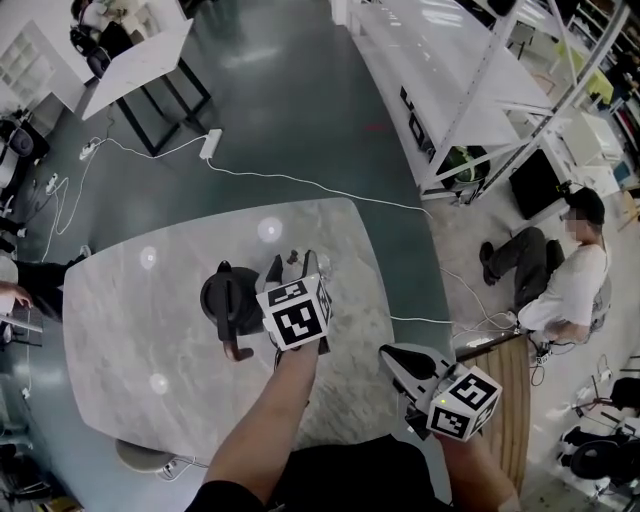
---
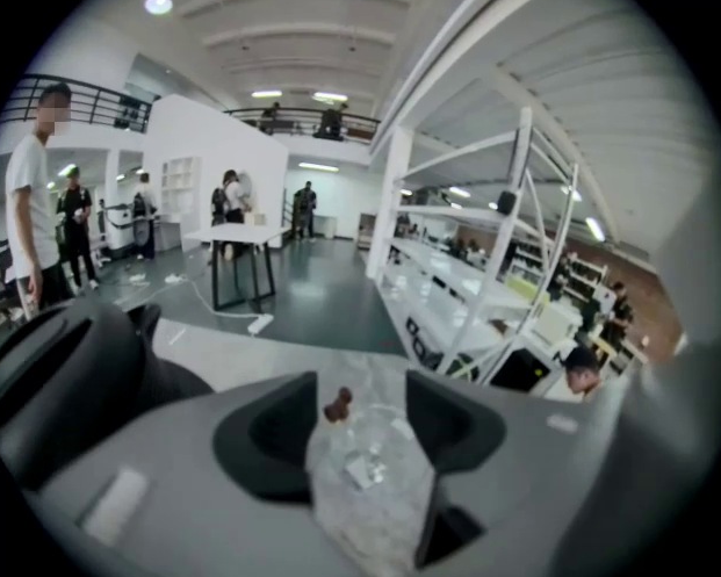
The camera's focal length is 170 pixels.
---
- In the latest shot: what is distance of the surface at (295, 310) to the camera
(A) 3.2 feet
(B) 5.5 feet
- (B)
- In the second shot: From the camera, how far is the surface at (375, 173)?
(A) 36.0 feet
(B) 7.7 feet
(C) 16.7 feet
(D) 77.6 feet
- (C)
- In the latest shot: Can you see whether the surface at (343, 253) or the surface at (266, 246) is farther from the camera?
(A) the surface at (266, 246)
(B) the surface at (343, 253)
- (B)
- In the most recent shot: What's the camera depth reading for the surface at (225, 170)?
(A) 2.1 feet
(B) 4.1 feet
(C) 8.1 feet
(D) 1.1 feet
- (C)
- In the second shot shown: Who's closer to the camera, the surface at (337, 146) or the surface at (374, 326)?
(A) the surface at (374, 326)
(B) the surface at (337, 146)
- (A)
